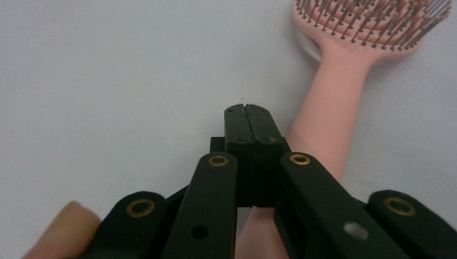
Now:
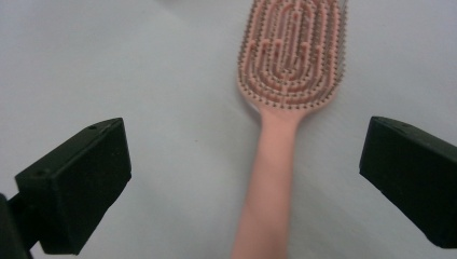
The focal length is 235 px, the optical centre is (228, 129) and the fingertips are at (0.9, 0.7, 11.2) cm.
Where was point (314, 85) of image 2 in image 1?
[397, 27]
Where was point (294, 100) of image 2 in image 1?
[370, 38]
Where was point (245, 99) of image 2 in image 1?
[299, 40]
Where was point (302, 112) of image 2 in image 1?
[379, 53]
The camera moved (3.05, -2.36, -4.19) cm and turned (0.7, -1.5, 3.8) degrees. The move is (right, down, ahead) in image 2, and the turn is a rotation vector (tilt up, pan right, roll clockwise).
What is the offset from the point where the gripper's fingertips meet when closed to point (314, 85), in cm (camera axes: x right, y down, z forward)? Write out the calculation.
Match in image 1: (397, 27)
Lens distortion: small
Without the rotation = (397, 27) rotated by (-0.7, 1.5, -3.8) degrees = (398, 17)
Disparity in x = 398 − 314 = 84 px
Pixels from centre = 398 − 228 = 170 px
Depth = (focal length × move right − pixels from centre × move ahead) / disparity = (235 × 3.05 − 170 × (-4.19)) / 84 = (716.75 − (-712.3)) / 84 = 1429.05 / 84 = 17.0 cm
Right of the camera = (x − centre x) × depth / focal length = (314 − 228) × 17.0 / 235 = 6.2 cm
Down from the camera = (y − centre y) × depth / focal length = (85 − 129) × 17.0 / 235 = -3.2 cm
Offset = (right, down, depth) − fingertips = (6.2, -3.2, 17.0) − (0.9, 0.7, 11.2) = (5.3, -3.9, 5.8) cm
Between the fingers? no
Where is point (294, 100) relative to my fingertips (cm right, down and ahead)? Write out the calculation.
Match in image 1: (370, 38)
Lens distortion: small
Without the rotation = (370, 38) rotated by (-0.7, 1.5, -3.8) degrees = (371, 30)
Disparity in x = 371 − 294 = 77 px
Pixels from centre = 371 − 228 = 143 px
Depth = (focal length × move right − pixels from centre × move ahead) / disparity = (235 × 3.05 − 143 × (-4.19)) / 77 = (716.75 − (-599.17)) / 77 = 1315.92 / 77 = 17.1 cm
Right of the camera = (x − centre x) × depth / focal length = (294 − 228) × 17.1 / 235 = 4.8 cm
Down from the camera = (y − centre y) × depth / focal length = (100 − 129) × 17.1 / 235 = -2.1 cm
Offset = (right, down, depth) − fingertips = (4.8, -2.1, 17.1) − (0.9, 0.7, 11.2) = (3.9, -2.8, 5.9) cm
Between the fingers? no
